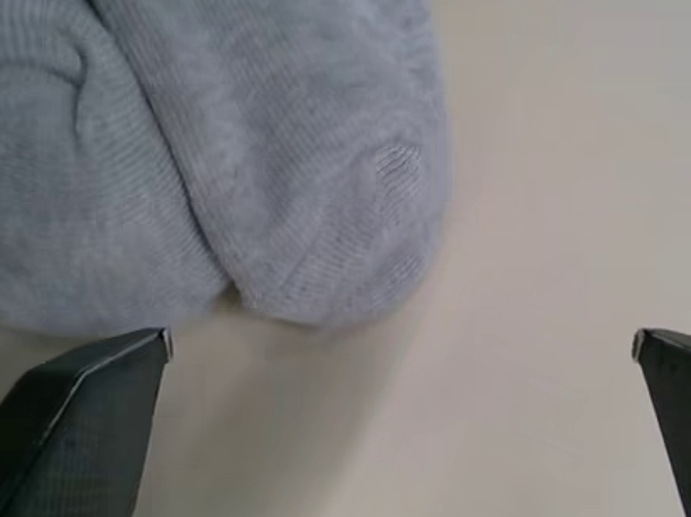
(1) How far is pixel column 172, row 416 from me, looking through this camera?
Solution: 4.1 inches
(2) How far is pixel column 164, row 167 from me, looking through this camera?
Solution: 4.2 inches
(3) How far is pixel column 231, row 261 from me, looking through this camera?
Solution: 4.4 inches
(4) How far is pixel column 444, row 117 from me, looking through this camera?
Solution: 5.6 inches
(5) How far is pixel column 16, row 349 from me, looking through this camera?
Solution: 3.8 inches
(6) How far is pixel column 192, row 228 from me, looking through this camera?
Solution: 4.3 inches
